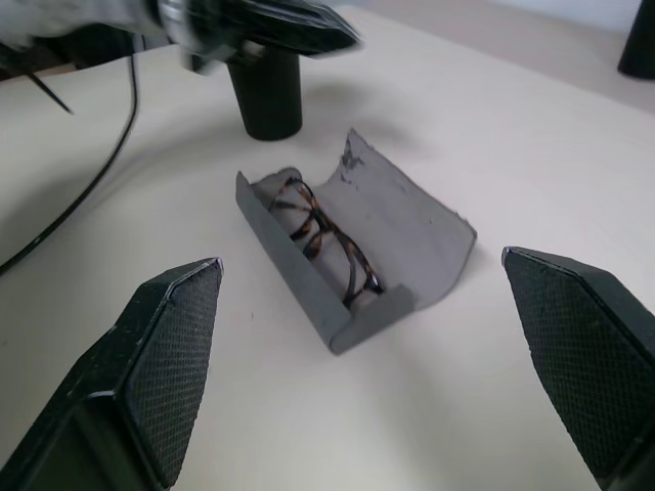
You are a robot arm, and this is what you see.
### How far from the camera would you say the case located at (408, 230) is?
It's 29.3 centimetres away.

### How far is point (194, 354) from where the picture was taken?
The depth is 8.0 centimetres.

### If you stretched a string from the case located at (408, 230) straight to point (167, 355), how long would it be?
The distance is about 24.3 centimetres.

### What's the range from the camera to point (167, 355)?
Close to 6.8 centimetres.

